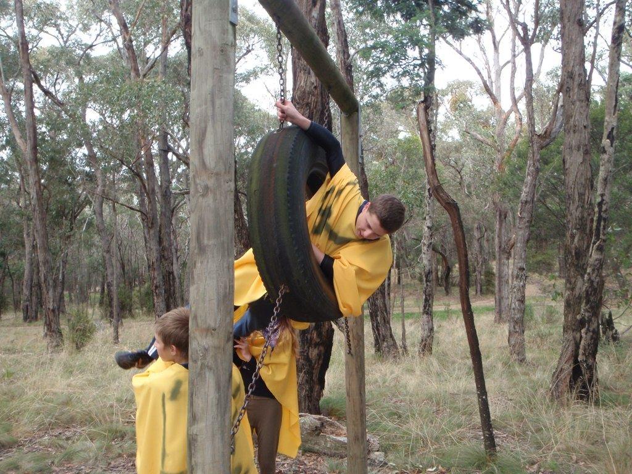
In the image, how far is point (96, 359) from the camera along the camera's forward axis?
834 centimetres

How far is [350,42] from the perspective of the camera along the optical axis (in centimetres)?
1950

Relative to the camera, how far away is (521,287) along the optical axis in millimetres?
9641

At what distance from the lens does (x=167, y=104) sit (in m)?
13.8

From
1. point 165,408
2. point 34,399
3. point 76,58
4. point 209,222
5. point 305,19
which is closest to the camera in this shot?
point 209,222

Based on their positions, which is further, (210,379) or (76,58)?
(76,58)

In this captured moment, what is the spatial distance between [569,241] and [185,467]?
5264mm

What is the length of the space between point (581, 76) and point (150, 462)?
6022 mm

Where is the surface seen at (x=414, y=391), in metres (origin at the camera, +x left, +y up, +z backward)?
(-1.15, -1.81, -6.62)

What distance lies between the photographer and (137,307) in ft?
88.1

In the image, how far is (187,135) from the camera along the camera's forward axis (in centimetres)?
1984

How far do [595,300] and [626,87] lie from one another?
21.0m

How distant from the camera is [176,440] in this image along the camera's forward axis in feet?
7.34

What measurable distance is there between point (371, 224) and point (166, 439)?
1224 millimetres

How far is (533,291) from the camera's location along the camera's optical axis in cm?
2830

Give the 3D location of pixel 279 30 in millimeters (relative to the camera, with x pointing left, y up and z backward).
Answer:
(170, 957, -2623)

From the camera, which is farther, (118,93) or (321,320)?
(118,93)

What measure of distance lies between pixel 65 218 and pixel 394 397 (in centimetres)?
1965

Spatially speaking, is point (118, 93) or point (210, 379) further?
point (118, 93)

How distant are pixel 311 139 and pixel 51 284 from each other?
35.1ft

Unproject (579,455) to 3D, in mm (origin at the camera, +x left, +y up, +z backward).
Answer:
(-2106, -1742, -4520)

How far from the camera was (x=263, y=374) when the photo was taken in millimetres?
2750

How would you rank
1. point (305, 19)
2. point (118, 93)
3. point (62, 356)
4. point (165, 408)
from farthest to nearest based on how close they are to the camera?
point (118, 93), point (62, 356), point (305, 19), point (165, 408)
